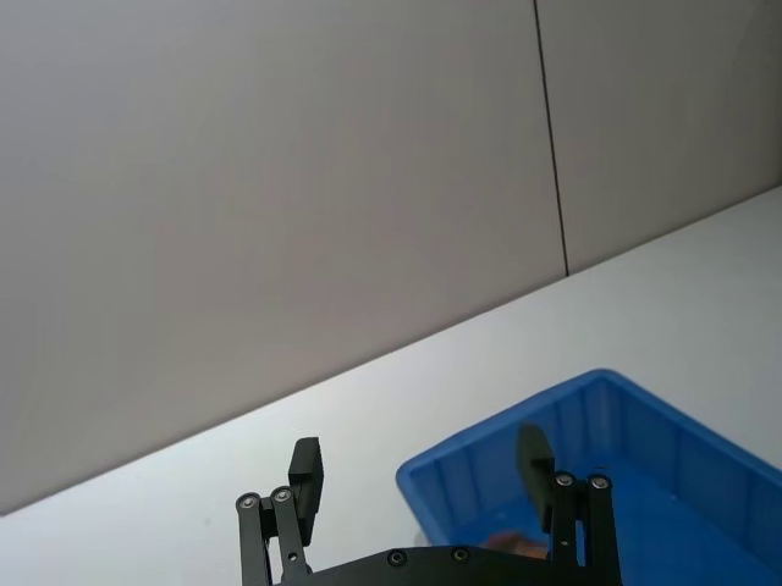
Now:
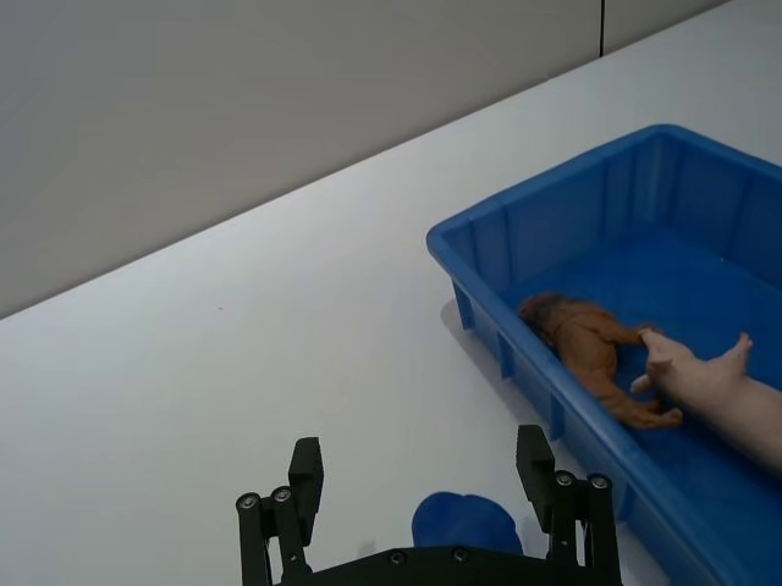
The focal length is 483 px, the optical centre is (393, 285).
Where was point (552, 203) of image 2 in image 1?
[511, 441]
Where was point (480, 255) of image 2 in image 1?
[447, 489]
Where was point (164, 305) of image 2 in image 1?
[154, 513]
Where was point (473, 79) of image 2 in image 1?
[456, 296]
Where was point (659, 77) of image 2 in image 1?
[617, 298]
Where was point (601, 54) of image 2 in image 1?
[567, 273]
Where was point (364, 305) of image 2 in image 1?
[343, 526]
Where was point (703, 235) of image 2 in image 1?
[653, 470]
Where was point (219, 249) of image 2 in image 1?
[214, 452]
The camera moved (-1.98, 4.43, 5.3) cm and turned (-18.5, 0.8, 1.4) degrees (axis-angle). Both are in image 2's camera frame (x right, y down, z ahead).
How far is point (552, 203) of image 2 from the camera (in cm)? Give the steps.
In image 1: (511, 441)
Lens distortion: small
Without the rotation = (511, 441) rotated by (18.5, -0.8, -1.4) degrees = (500, 277)
Parallax in y = 277 − 203 = 74 px
Pixels from centre = 277 − 285 = -8 px
Depth = (focal length × move down − pixels from centre × move ahead) ÷ parallax = (483 × 4.43 − (-8) × 5.3) ÷ 74 = (2139.69 − (-42.4)) ÷ 74 = 2182.09 ÷ 74 = 29.5 cm
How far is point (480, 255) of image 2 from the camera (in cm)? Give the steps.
In image 1: (447, 489)
Lens distortion: small
Without the rotation = (447, 489) rotated by (18.5, -0.8, -1.4) degrees = (439, 321)
Parallax in y = 321 − 255 = 66 px
Pixels from centre = 321 − 285 = 36 px
Depth = (focal length × move down − pixels from centre × move ahead) ÷ parallax = (483 × 4.43 − 36 × 5.3) ÷ 66 = (2139.69 − 190.8) ÷ 66 = 1948.89 ÷ 66 = 29.5 cm
